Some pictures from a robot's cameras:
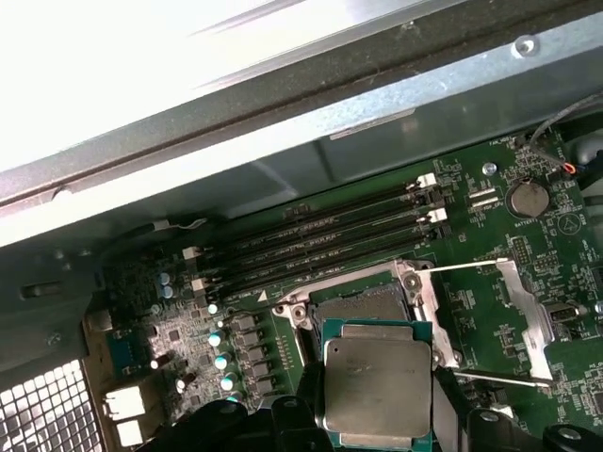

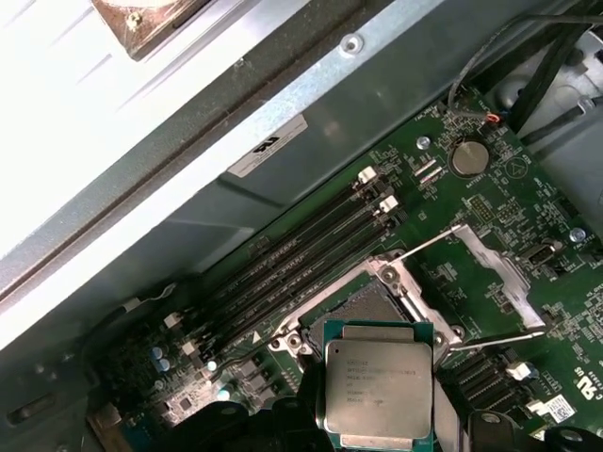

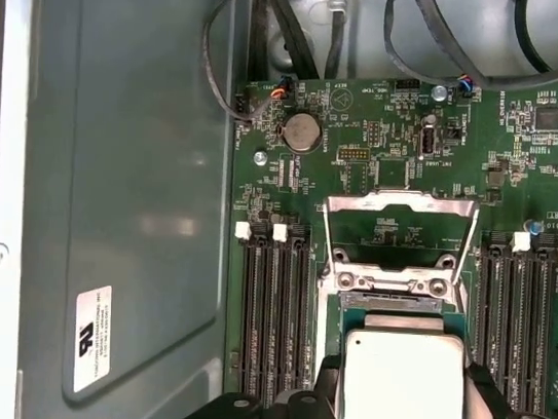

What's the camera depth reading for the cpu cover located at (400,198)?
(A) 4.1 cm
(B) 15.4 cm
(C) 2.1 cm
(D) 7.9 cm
B
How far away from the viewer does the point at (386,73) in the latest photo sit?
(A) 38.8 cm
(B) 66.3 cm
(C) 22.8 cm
C
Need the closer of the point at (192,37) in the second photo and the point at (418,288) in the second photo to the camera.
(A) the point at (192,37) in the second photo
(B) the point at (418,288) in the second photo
B
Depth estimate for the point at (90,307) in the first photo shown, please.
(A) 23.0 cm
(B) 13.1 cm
A
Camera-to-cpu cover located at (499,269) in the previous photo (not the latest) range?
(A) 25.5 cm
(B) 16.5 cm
B
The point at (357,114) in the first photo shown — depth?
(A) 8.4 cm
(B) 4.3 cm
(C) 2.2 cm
A
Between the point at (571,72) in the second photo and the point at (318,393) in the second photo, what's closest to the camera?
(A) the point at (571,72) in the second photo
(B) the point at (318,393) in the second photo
B
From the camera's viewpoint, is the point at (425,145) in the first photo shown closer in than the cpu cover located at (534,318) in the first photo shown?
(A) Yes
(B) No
B
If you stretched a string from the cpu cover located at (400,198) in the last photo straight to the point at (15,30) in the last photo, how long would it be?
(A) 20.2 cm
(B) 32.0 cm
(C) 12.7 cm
C
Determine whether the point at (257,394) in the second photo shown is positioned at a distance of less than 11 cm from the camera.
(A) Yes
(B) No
B
